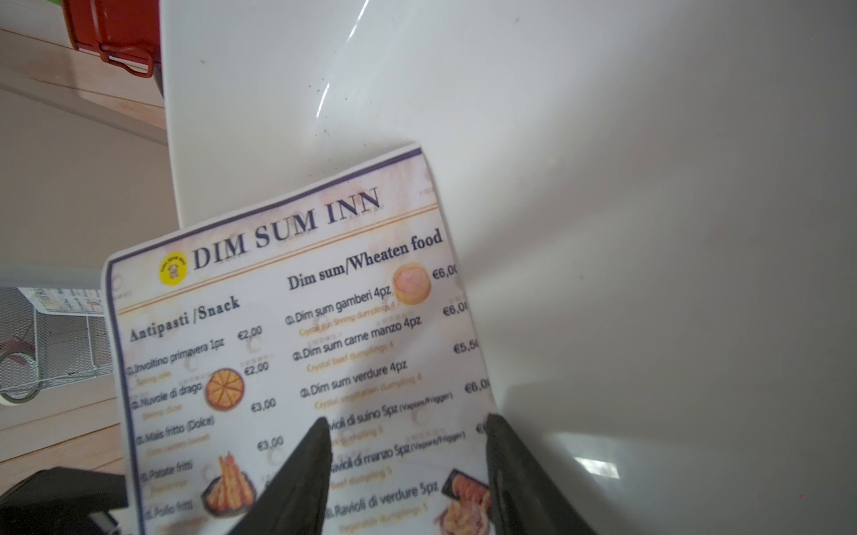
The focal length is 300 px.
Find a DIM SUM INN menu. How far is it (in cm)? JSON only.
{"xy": [288, 325], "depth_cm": 11.3}
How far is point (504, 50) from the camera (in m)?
0.086
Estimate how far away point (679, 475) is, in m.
0.068
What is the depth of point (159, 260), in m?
0.122
